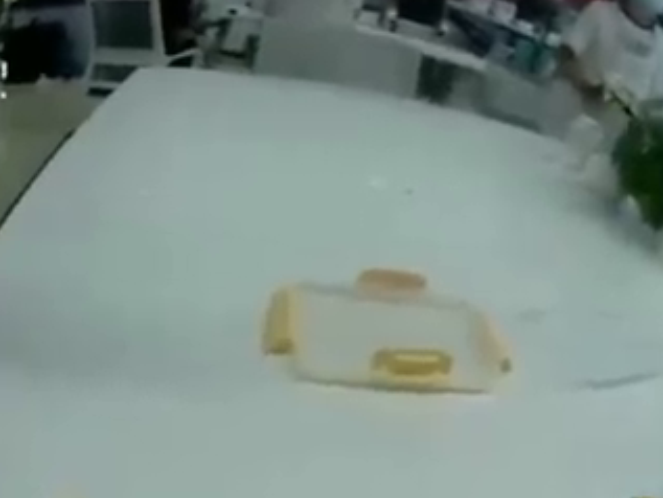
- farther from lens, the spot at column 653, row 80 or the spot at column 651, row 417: the spot at column 653, row 80
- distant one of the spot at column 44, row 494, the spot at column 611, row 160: the spot at column 611, row 160
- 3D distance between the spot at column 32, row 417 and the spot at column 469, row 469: 30.2 centimeters
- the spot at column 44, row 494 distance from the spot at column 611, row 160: 107.3 centimeters
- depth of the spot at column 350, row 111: 91.5 centimeters
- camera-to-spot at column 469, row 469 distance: 26.6 centimeters
